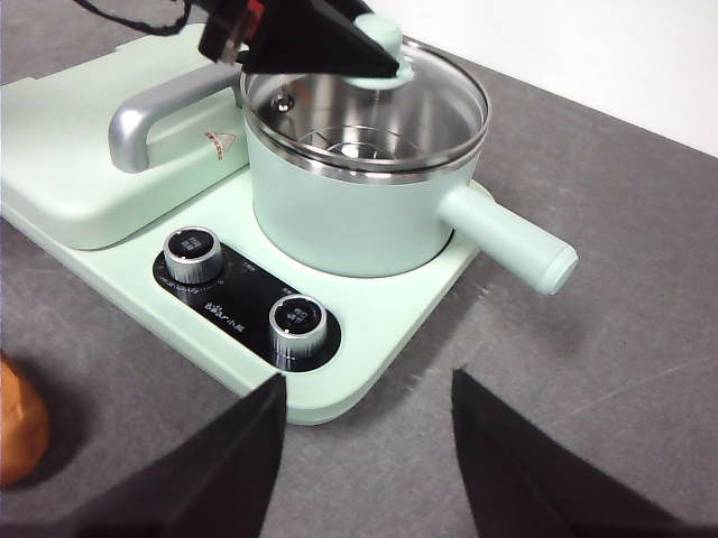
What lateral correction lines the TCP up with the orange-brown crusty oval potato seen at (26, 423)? 0.180 m to the left.
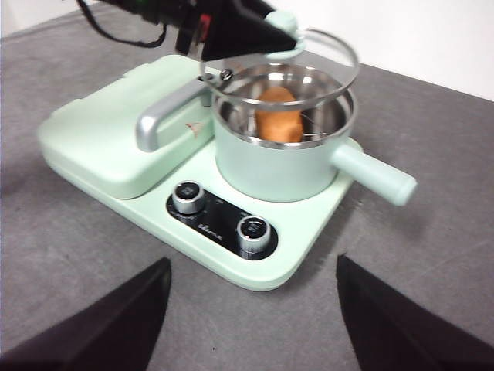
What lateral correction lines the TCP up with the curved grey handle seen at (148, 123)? 0.114 m to the left.
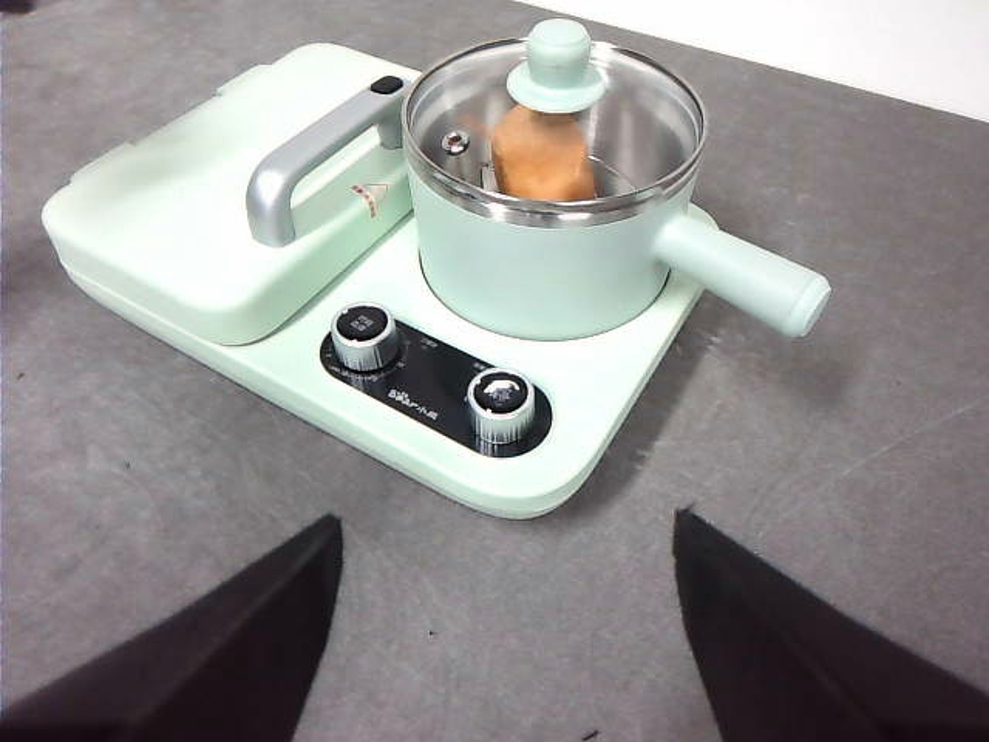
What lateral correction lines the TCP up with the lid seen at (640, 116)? 0.073 m to the right.
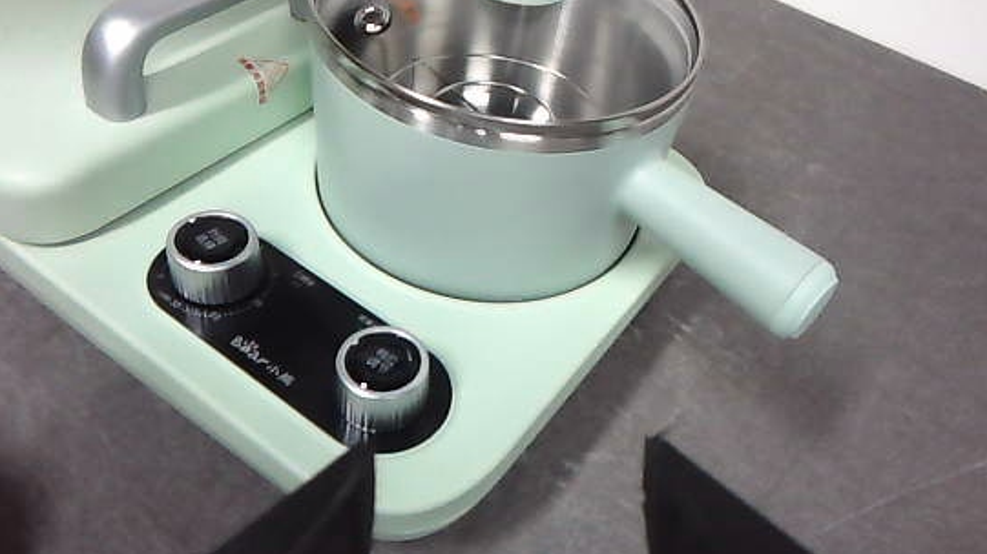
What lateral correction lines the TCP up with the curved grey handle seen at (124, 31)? 0.147 m to the left.
